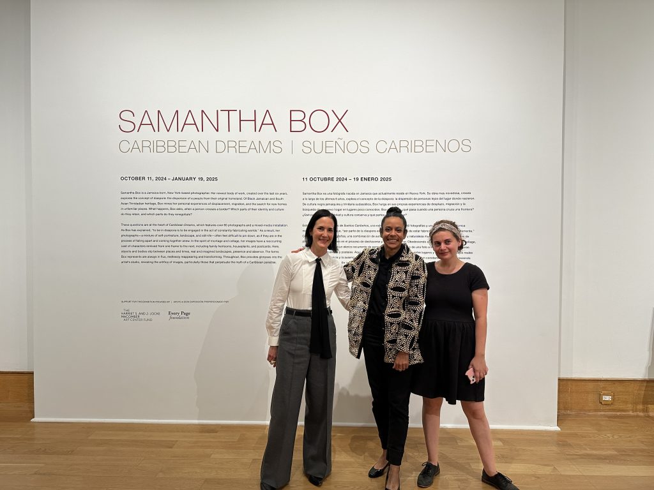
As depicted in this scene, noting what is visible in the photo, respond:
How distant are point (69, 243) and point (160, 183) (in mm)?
936

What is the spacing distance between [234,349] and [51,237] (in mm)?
1836

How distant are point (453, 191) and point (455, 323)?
1366 millimetres

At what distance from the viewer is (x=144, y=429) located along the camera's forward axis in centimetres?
345

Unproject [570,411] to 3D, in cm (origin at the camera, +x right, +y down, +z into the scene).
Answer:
(216, 148, 372)

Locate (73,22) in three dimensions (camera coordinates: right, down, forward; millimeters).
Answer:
(-2146, -1881, 3531)

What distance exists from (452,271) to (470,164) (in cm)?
132

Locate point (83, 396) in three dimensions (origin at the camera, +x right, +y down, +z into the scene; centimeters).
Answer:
(-209, 130, 358)

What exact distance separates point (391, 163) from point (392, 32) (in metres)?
1.07

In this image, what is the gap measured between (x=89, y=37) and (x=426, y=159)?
9.91 ft

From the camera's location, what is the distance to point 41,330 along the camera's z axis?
3.58 m

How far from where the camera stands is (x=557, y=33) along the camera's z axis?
3383 millimetres

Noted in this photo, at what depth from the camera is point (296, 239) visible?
3.49m

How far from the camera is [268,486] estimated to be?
2.56 meters

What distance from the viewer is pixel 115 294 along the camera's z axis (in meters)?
3.57

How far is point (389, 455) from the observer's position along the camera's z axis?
2.52 metres

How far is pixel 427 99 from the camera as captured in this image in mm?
3461

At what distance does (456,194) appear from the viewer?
11.4ft
